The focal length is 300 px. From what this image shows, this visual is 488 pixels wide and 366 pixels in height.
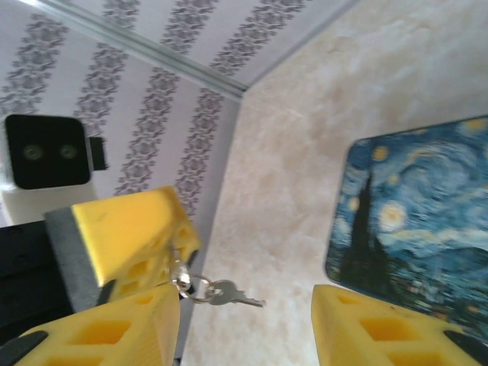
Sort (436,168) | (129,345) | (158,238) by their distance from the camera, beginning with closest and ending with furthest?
(129,345) < (158,238) < (436,168)

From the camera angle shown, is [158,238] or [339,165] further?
[339,165]

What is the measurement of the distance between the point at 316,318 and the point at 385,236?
156mm

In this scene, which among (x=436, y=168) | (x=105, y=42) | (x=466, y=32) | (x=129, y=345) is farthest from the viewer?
(x=105, y=42)

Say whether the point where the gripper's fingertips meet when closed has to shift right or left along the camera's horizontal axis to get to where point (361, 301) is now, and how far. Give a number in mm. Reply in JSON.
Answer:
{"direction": "right", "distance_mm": 30}

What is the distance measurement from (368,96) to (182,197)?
530 millimetres

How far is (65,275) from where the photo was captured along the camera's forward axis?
0.131m

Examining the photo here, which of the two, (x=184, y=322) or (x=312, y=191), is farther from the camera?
(x=184, y=322)

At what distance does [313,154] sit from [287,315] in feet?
0.765

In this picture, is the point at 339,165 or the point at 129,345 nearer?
the point at 129,345

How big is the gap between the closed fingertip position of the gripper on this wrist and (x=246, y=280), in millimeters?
454

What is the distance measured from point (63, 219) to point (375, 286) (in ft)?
0.664

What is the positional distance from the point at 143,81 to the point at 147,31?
0.117 metres

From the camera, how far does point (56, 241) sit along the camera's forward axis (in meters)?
0.132

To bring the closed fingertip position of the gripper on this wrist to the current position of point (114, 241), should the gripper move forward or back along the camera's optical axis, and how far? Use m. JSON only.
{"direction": "forward", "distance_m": 0.020}

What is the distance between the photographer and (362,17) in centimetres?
44.0

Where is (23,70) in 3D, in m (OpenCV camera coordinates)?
(-0.477, -0.249, 0.643)

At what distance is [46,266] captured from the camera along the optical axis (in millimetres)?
146

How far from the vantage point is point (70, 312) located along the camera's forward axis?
0.145m

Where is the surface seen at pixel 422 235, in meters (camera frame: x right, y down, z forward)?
(0.117, 0.032, 0.195)

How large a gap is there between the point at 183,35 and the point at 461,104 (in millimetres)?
613

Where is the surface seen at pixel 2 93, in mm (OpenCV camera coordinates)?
(-508, -195, 622)

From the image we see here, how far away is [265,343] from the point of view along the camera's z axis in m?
0.432

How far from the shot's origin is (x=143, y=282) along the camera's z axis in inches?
5.04

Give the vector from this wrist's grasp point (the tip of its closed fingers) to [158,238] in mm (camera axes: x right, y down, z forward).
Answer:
(-34, -15, 23)

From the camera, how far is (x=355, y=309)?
7.3 centimetres

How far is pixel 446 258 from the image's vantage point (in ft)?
0.586
